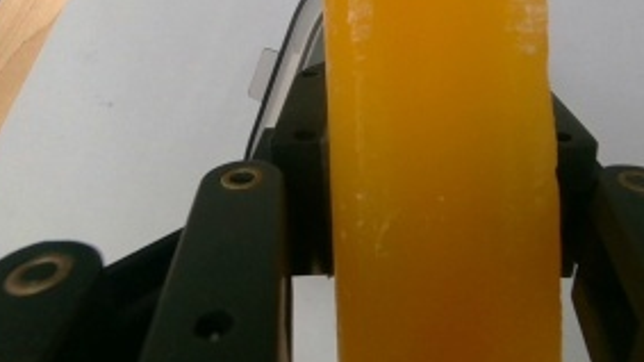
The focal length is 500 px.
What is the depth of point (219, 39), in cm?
26.5
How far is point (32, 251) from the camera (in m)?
0.062
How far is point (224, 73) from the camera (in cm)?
26.0
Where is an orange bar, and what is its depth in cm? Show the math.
Pixel: (442, 121)
Edge pixels: (331, 119), (551, 110)
Apparent size = sqrt((551 - 331)^2 + (119 - 110)^2) = 220 px
Real size: about 3.4 cm
Depth = focal length * real size / apparent size = 500 * 3.4 / 220 = 7.7 cm
